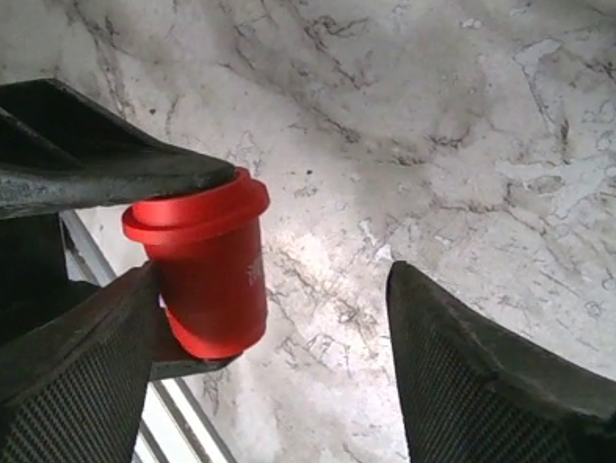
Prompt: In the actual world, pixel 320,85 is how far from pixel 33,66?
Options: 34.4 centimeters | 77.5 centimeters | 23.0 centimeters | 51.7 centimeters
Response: 23.0 centimeters

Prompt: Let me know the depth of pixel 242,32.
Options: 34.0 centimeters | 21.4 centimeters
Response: 34.0 centimeters

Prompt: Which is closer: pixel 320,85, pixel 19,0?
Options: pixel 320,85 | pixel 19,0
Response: pixel 320,85

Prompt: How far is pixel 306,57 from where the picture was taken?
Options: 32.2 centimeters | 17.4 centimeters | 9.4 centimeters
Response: 32.2 centimeters

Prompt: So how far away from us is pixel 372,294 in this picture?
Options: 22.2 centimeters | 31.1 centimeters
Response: 31.1 centimeters

